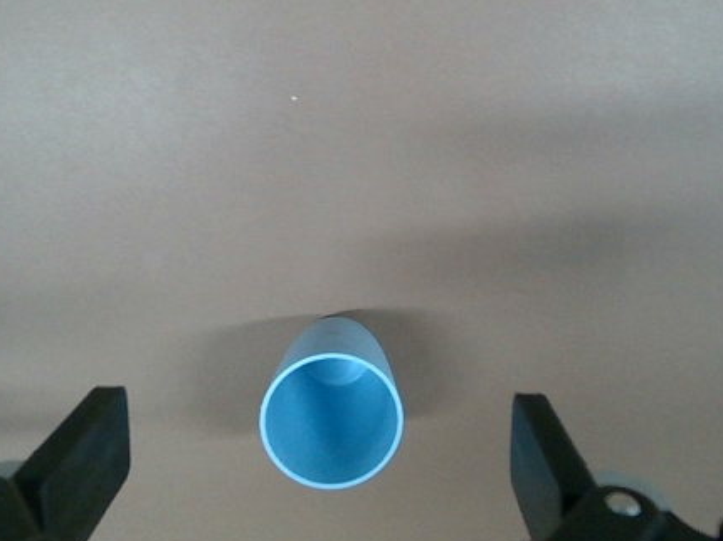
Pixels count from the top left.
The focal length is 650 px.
What's the fingertip-to-target distance if the target is the cup at 332,417 (cm)? No need to be exact.
Around 28 cm to the cup at 332,417.
